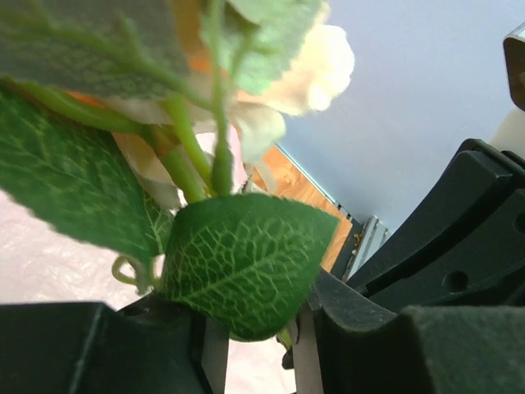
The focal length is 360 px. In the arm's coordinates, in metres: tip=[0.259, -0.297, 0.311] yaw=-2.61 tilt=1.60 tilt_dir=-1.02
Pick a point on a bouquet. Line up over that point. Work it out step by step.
Bouquet: pixel (68, 90)
Spot straight below the gripper: (101, 393)
Gap right in the image ≈ -0.078 m
Gap up in the image ≈ -0.017 m, after correcting for the viewing angle (in raw pixels, the point is above the landing spot)
Image right, in the arm's axes = (cos(yaw), sin(yaw)) = (cos(-2.61), sin(-2.61)) = (-0.862, -0.507)
Image up, in the arm's axes = (-sin(yaw), cos(yaw)) = (0.507, -0.862)
Move = gap right · image right + gap up · image up = -0.078 · (-0.862, -0.507) + (-0.017) · (0.507, -0.862) = (0.059, 0.054) m
Target = tip + move = (0.259, -0.297) + (0.059, 0.054) = (0.318, -0.243) m
Distance to move = √(0.059² + 0.054²) = 0.080 m
Lined up already (within 0.02 m)? 0.080 ≥ 0.02, so no
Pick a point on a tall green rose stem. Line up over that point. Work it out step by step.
Tall green rose stem: pixel (221, 176)
Spot straight below the gripper: (101, 393)
Gap right in the image ≈ -0.037 m, after correcting for the viewing angle (in raw pixels, the point is right of the landing spot)
Gap up in the image ≈ -0.015 m, after correcting for the viewing angle (in raw pixels, the point is above the landing spot)
Image right, in the arm's axes = (cos(yaw), sin(yaw)) = (cos(-2.61), sin(-2.61)) = (-0.862, -0.507)
Image up, in the arm's axes = (-sin(yaw), cos(yaw)) = (0.507, -0.862)
Move = gap right · image right + gap up · image up = -0.037 · (-0.862, -0.507) + (-0.015) · (0.507, -0.862) = (0.024, 0.032) m
Target = tip + move = (0.259, -0.297) + (0.024, 0.032) = (0.283, -0.265) m
Distance to move = √(0.024² + 0.032²) = 0.040 m
Lined up already (within 0.02 m)? 0.040 ≥ 0.02, so no
